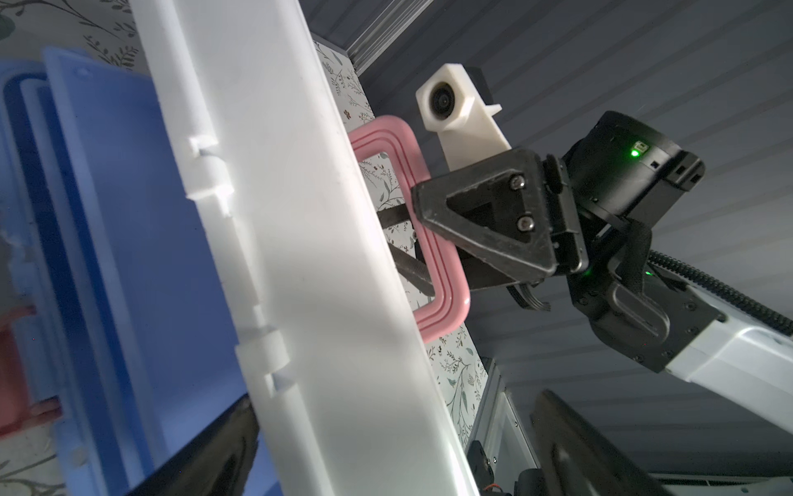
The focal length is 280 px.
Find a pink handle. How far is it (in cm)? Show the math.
Location: (386, 135)
Opposite edges: (375, 119), (453, 330)
Span in the image = sqrt((453 - 375)**2 + (330 - 119)**2) = 225 px
Physical span ~ 11.2 cm
Depth = focal length * physical span / span in the image = 280 * 11.2 / 225 = 13.9 cm
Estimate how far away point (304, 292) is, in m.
0.08
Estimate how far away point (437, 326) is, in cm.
14.9
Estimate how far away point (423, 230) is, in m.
0.13
